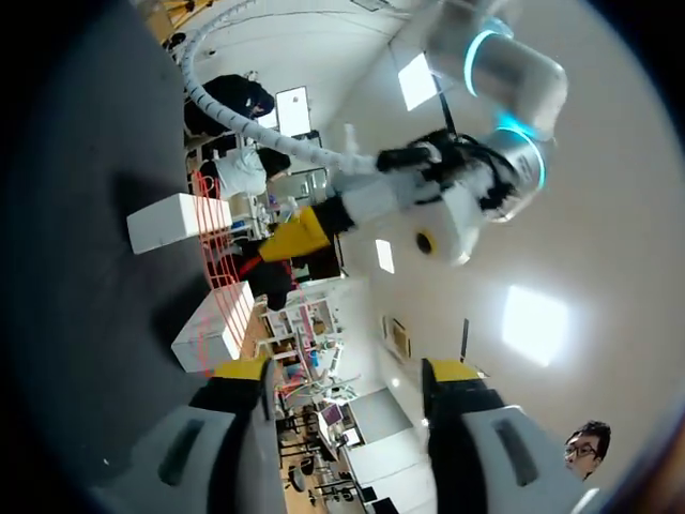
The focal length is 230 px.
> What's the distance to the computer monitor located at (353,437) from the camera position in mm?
Depth: 4320 mm.
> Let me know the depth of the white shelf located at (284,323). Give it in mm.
4769 mm.
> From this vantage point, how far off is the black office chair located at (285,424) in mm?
The black office chair located at (285,424) sits about 2069 mm away.
